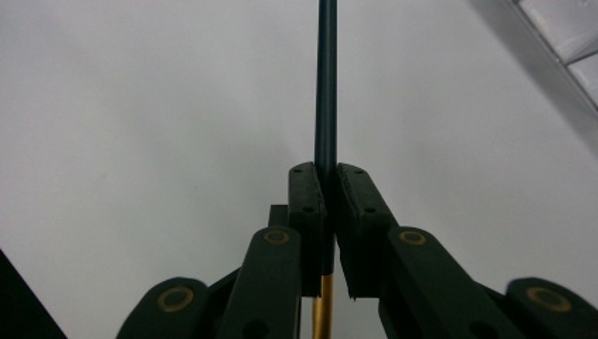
Find the distance between pixel (121, 65) and the camera.
A) 4 inches B) 3 inches C) 7 inches
C)
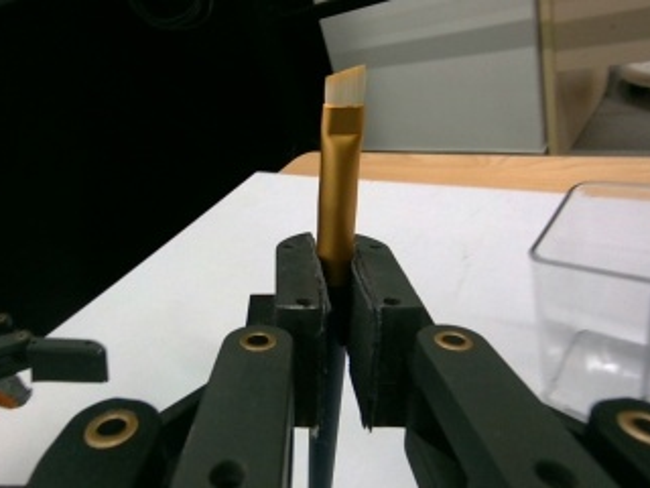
Find the distance between the brush located at (338, 171) and the camera.
A) 6 inches B) 12 inches C) 3 inches D) 22 inches
C)
